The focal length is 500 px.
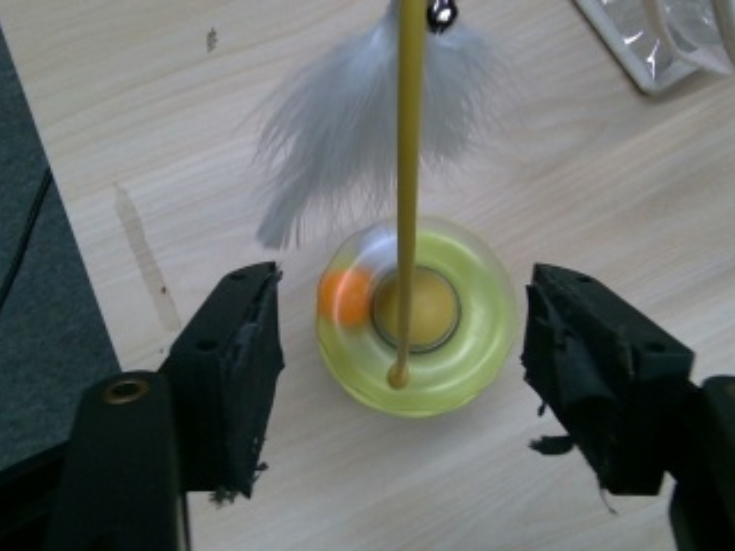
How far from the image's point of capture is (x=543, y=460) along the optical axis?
0.842 feet

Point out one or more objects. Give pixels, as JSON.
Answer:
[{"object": "clear plastic toy dish", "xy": [416, 317]}]

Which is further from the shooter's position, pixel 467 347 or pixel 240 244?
pixel 240 244

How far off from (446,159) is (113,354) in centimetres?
80.1

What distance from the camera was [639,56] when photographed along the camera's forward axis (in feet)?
0.968

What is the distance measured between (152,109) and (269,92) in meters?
0.069

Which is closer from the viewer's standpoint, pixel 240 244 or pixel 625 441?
pixel 625 441

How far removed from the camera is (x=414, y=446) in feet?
0.840

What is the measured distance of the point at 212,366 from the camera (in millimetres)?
69

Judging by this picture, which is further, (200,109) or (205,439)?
(200,109)

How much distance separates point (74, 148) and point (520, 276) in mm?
263

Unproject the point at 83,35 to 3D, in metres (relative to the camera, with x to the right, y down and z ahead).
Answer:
(-0.171, -0.145, 0.296)

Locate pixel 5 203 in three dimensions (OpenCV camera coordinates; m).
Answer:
(-0.687, -0.137, 0.930)

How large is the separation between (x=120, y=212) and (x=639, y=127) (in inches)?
11.95

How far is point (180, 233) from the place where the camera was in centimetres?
27.5

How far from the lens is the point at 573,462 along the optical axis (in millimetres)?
257

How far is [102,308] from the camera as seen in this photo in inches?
10.46

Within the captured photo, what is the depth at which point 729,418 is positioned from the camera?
62 millimetres
